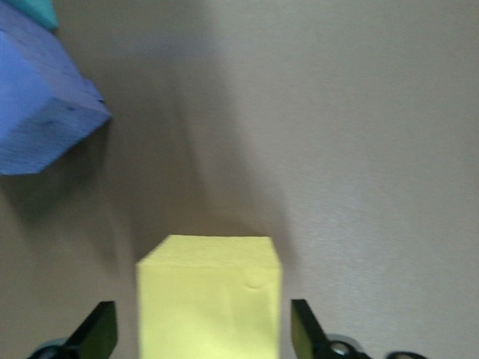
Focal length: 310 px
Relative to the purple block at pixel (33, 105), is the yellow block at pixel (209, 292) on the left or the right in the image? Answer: right
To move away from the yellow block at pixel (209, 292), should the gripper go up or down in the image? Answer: down
